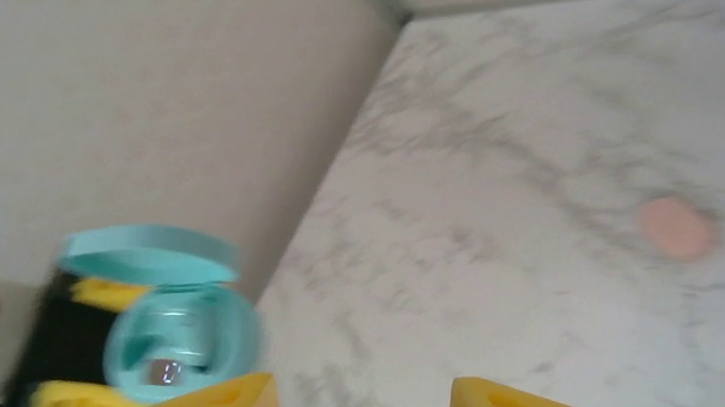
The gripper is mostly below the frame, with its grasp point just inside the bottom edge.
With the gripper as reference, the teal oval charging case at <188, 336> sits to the left.
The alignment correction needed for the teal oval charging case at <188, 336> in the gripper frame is 5.7 centimetres left and 3.2 centimetres down.
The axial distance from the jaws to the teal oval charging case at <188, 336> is 5.4 centimetres.
